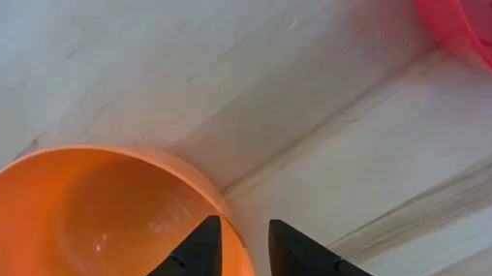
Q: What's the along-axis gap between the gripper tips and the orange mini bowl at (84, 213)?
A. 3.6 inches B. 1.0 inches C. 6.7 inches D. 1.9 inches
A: D
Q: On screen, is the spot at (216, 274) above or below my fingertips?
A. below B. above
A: A
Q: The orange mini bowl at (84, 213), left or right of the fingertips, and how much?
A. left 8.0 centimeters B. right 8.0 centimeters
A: A
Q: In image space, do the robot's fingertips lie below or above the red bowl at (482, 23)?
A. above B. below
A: B
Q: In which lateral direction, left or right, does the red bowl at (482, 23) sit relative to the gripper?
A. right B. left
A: A
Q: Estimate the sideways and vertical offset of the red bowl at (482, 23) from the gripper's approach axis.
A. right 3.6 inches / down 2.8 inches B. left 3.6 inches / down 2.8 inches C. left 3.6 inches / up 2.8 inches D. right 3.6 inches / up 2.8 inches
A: D
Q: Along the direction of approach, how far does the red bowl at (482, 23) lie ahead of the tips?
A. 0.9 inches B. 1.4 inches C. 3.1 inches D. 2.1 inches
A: B
